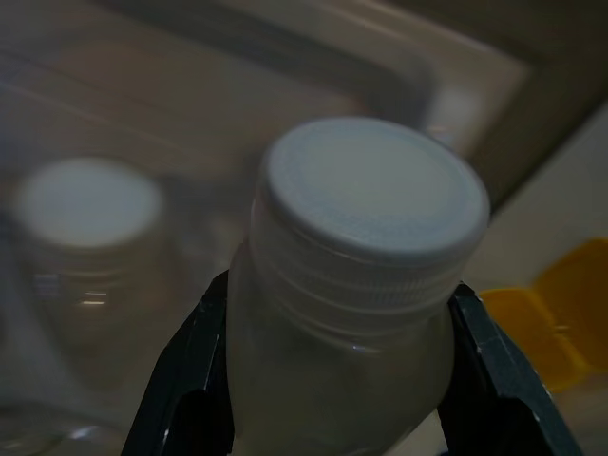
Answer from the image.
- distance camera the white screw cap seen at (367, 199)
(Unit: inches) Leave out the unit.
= 2.5
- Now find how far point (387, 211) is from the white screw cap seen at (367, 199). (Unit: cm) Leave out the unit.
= 0.4
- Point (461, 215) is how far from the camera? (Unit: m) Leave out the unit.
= 0.064
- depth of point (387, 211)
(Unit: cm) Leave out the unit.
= 6.2
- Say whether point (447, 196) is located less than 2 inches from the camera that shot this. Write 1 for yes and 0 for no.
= 0
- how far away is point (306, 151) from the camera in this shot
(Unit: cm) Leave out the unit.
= 6.9
